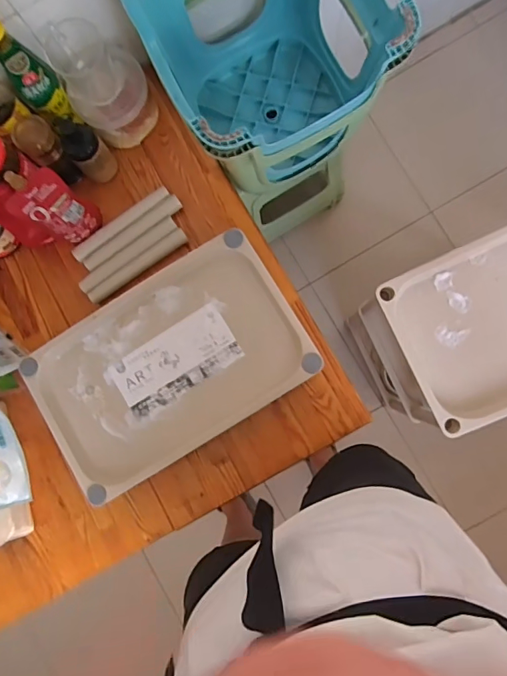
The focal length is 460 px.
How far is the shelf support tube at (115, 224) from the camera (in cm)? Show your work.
Opposite edges: (75, 258), (165, 188)
Physical size: about 20.6 cm
Size in the image = sqrt((165 - 75)^2 + (258 - 188)^2) = 114 px
Depth = focal length * physical size / size in the image = 460 * 20.6 / 114 = 83.1 cm
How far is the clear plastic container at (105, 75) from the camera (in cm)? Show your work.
Opposite edges: (71, 17), (136, 146)
Physical size: about 24.0 cm
Size in the image = sqrt((136 - 71)^2 + (146 - 17)^2) = 144 px
Depth = focal length * physical size / size in the image = 460 * 24.0 / 144 = 76.7 cm
